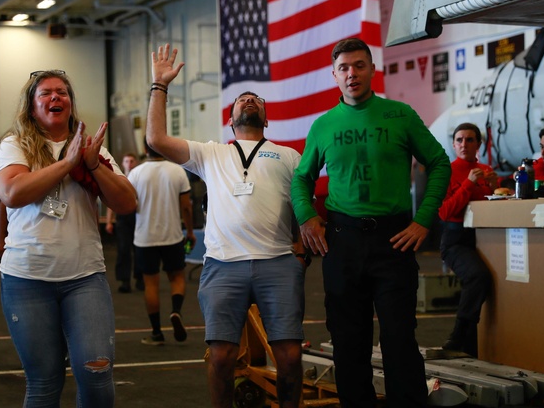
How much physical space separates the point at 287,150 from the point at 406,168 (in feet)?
2.16

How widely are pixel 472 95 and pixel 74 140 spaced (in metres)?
9.29

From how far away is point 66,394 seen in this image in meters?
7.21

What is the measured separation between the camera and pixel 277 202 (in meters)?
5.32

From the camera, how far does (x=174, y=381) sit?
25.1 feet

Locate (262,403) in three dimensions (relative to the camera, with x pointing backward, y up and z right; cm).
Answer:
(-647, -121, -6)

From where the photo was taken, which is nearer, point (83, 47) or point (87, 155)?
point (87, 155)

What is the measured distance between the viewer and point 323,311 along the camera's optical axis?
12553mm

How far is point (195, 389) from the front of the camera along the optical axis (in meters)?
7.33

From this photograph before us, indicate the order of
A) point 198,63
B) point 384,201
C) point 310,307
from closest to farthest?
point 384,201 < point 310,307 < point 198,63

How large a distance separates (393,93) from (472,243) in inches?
576

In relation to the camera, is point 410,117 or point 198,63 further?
point 198,63

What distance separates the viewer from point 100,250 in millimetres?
4558

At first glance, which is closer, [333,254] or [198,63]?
[333,254]

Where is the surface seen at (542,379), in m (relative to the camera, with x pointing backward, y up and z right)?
(-6.21, -1.02, 1.57)

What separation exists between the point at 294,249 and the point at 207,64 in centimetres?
2311

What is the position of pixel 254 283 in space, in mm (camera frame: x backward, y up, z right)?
(-5217, -388, -86)

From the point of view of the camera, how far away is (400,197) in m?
5.11

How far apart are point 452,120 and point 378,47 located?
3910 mm

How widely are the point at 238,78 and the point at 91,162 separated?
18196mm

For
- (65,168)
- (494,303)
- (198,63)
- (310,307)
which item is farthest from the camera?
(198,63)

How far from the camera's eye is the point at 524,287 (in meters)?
6.98

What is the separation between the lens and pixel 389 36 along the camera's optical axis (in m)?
7.94
